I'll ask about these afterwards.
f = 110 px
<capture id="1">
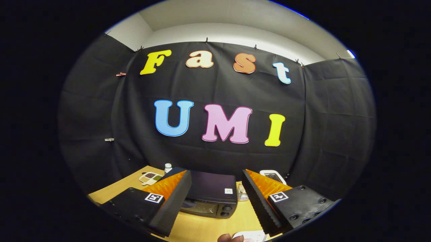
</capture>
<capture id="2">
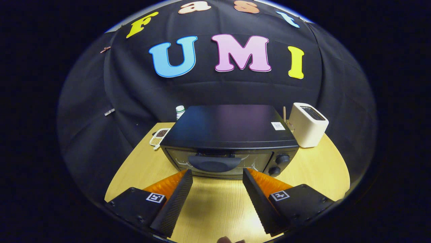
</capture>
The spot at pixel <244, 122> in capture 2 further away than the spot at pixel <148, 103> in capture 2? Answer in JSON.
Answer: {"value": false}
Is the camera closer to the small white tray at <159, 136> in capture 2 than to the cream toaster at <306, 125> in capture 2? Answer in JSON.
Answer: {"value": false}
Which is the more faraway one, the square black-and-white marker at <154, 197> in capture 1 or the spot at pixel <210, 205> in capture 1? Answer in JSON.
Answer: {"value": "spot at pixel <210, 205> in capture 1"}
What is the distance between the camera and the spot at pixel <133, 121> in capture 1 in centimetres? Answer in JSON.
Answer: {"value_cm": 75}
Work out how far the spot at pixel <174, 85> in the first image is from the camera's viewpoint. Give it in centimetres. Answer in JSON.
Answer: {"value_cm": 79}
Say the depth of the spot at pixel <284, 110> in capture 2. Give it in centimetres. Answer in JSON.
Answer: {"value_cm": 47}
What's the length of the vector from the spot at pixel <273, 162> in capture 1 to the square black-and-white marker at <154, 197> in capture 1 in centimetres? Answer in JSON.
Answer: {"value_cm": 103}
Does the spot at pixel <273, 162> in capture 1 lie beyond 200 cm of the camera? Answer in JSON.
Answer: {"value": false}
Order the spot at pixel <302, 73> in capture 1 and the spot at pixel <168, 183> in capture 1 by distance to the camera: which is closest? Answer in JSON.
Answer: {"value": "spot at pixel <168, 183> in capture 1"}
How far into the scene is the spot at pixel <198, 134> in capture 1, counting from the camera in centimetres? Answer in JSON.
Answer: {"value_cm": 83}
